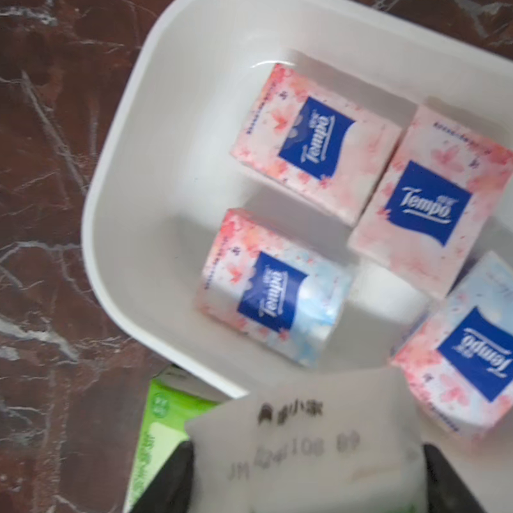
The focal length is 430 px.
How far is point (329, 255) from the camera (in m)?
0.241
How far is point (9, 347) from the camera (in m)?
0.285
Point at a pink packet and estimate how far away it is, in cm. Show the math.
Location: (443, 183)
Opposite edges: (396, 273), (471, 131)
Span in pixels = √((471 − 396)² + (273 − 131)²) = 161 px
True span ≈ 7.2 cm
Depth = focal length × true span ÷ span in pixels = 430 × 7.2 ÷ 161 = 19.2 cm
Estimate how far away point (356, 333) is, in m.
0.237
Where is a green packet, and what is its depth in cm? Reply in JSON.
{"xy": [184, 398], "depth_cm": 23.2}
